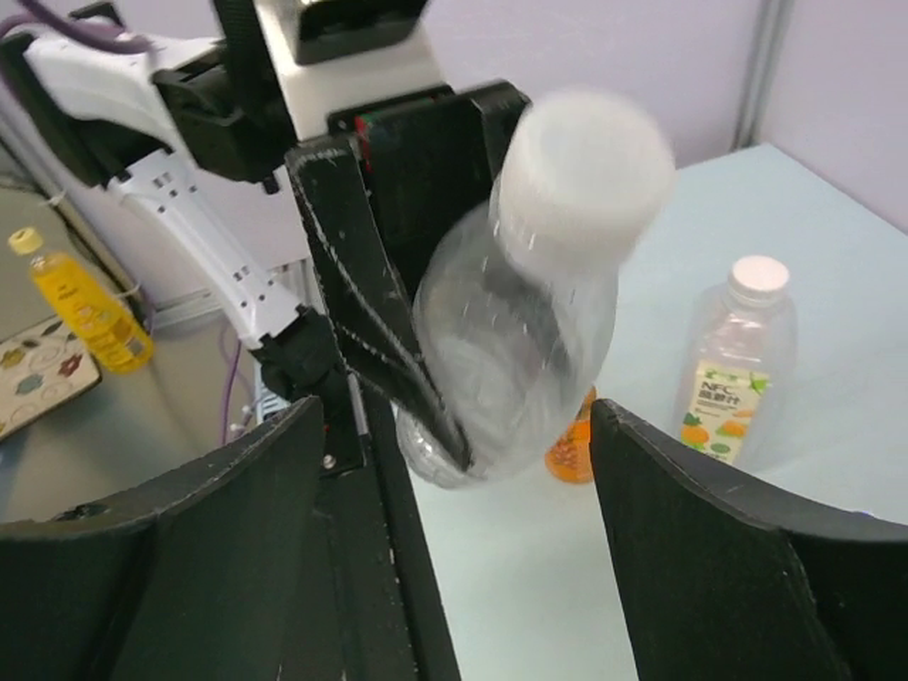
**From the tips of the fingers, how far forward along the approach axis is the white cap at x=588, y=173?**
7 mm

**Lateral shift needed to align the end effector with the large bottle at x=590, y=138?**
right 26 mm

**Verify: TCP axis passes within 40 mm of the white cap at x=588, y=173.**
nope

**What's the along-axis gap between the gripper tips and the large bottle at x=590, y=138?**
14 mm

